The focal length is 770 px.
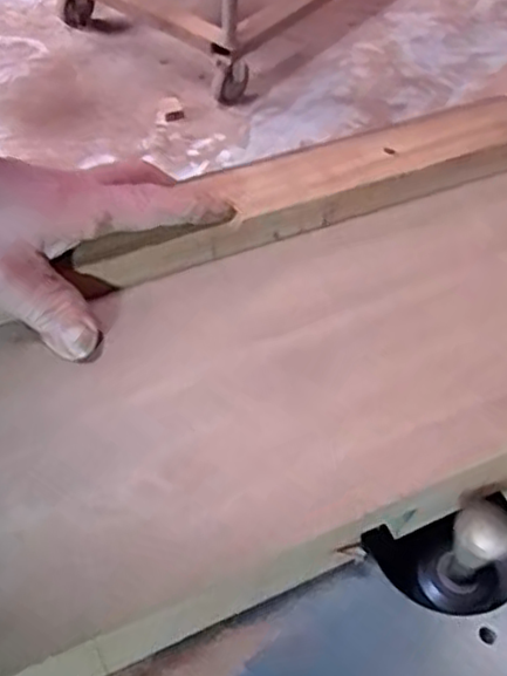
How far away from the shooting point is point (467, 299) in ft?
1.321

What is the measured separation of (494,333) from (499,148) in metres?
0.129

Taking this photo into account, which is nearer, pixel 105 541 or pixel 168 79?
pixel 105 541

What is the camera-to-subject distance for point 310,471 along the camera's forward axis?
0.335 metres

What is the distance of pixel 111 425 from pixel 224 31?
1548 millimetres

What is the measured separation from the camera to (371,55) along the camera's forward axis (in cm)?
201.8

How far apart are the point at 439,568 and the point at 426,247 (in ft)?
0.551

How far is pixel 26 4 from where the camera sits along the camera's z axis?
2076mm

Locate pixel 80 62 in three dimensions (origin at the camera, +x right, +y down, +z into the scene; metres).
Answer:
(-0.438, -0.702, 1.943)

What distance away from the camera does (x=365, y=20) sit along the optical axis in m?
2.113

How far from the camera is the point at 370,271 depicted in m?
0.412

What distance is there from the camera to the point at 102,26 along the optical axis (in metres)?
2.052

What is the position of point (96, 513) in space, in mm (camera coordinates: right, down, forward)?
(-64, 71, 319)

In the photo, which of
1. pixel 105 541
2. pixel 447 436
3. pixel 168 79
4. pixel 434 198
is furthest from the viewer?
pixel 168 79

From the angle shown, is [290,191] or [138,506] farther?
[290,191]

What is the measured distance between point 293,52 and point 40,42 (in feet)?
2.157

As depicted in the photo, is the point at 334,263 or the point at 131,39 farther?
the point at 131,39

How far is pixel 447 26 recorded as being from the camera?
212.9 cm

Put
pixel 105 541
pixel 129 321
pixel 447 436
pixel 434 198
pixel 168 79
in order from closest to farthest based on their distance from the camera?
pixel 105 541 < pixel 447 436 < pixel 129 321 < pixel 434 198 < pixel 168 79

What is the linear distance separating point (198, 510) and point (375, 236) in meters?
0.186

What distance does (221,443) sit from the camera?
345 mm

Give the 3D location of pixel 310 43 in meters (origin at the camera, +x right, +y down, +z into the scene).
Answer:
(0.157, -0.801, 2.061)

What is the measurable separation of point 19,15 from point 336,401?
2.022 metres
